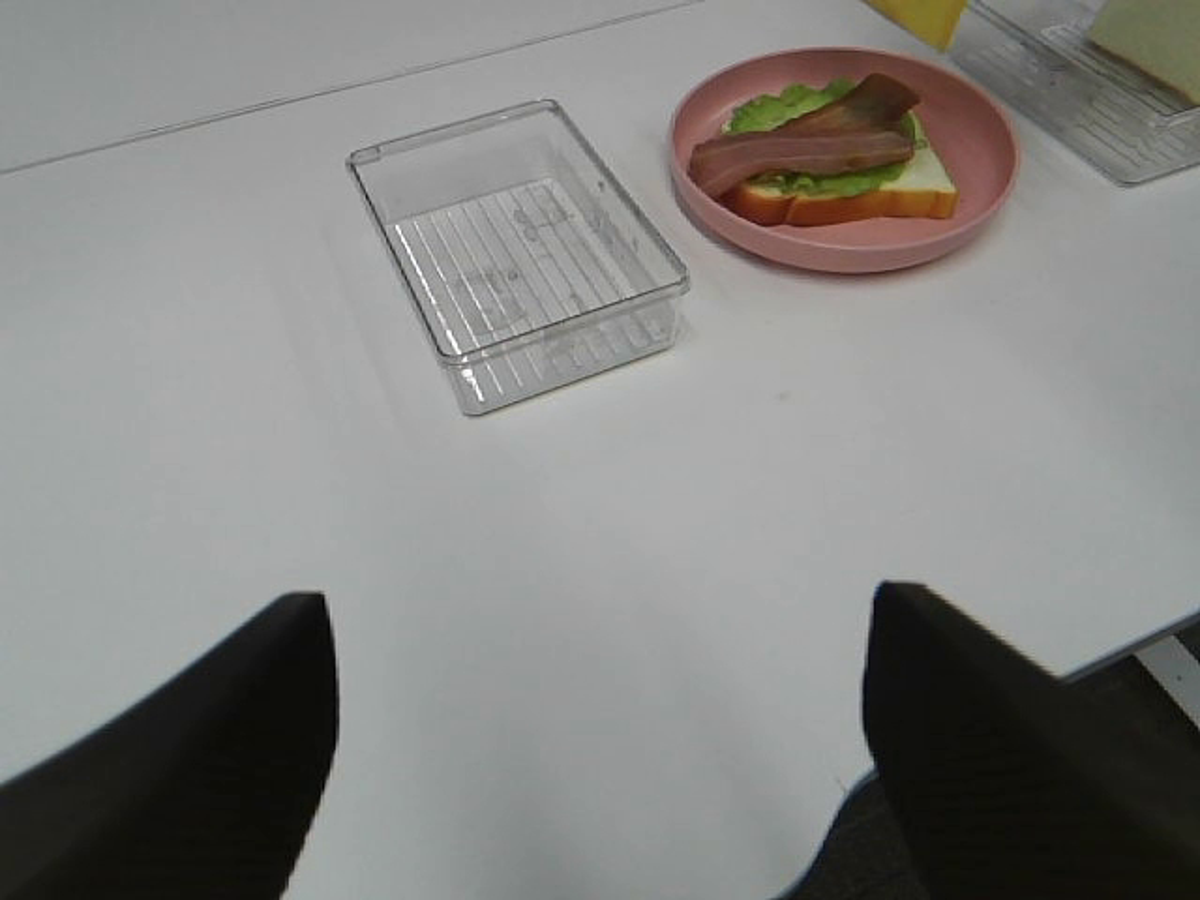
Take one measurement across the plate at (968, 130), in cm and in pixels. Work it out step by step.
Actual span: about 20.4 cm
Opposite edges: (672, 151), (1017, 168)
Span in pixels = sqrt((1017 - 672)^2 + (168 - 151)^2) = 345 px
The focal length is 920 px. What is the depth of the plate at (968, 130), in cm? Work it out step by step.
Distance from the camera = focal length * actual span / span in pixels = 920 * 20.4 / 345 = 54.4 cm
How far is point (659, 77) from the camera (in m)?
0.68
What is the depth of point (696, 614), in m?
0.40
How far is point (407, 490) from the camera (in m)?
0.44
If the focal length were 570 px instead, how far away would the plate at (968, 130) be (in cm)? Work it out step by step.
Distance from the camera = focal length * actual span / span in pixels = 570 * 20.4 / 345 = 33.7 cm
